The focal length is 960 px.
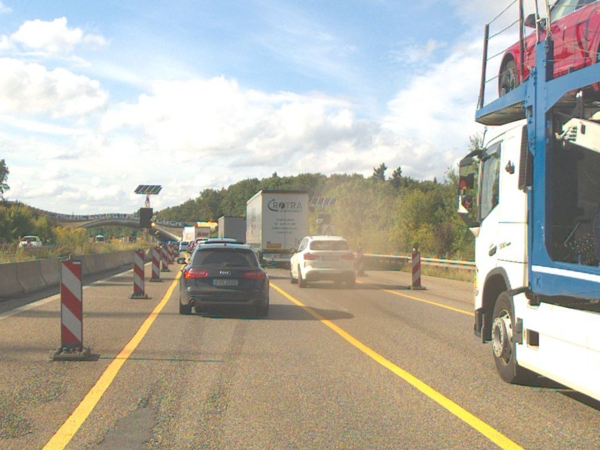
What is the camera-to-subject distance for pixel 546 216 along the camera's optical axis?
30.8ft

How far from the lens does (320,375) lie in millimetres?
11028

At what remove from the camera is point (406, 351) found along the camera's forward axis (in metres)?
13.8

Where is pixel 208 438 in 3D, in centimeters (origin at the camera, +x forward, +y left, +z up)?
(755, 72, -161)

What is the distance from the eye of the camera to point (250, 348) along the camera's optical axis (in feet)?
44.9

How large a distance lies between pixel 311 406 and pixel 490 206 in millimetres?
3921

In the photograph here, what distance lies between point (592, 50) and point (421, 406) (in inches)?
139

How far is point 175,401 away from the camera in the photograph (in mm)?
9183

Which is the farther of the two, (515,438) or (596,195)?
(596,195)

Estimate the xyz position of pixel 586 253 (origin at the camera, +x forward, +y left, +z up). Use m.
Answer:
(9.66, -2.80, -0.26)

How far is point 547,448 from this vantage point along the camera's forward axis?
7388 mm

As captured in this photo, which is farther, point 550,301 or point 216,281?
point 216,281

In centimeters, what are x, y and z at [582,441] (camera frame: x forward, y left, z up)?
(768, -220, -161)

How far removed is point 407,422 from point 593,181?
3.16 metres

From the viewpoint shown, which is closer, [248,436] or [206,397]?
[248,436]

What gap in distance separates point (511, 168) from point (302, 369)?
3313mm

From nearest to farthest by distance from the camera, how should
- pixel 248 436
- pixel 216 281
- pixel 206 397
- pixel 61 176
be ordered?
pixel 248 436 < pixel 206 397 < pixel 61 176 < pixel 216 281

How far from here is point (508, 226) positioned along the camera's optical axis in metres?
10.7

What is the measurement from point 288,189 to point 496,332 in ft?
134

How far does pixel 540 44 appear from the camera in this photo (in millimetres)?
10779

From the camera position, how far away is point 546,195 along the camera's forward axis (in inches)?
371

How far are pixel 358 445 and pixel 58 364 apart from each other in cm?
595

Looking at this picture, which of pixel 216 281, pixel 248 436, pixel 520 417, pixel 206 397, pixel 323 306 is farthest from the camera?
pixel 323 306
